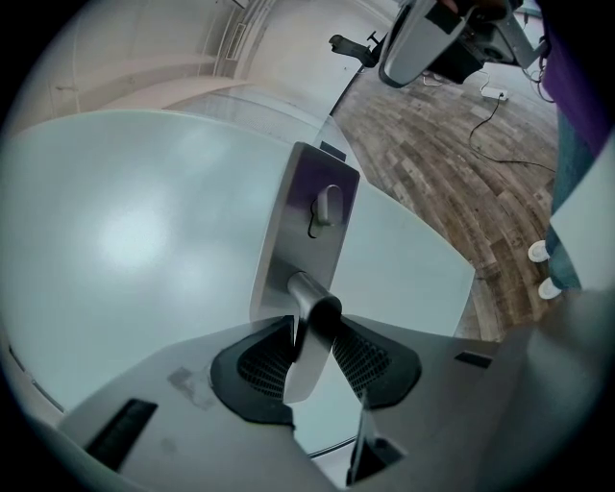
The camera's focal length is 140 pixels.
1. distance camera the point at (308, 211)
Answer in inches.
4.6in
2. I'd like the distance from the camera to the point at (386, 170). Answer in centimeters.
128.6cm
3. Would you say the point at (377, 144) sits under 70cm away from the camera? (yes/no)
no
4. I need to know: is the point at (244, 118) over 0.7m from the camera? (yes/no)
yes
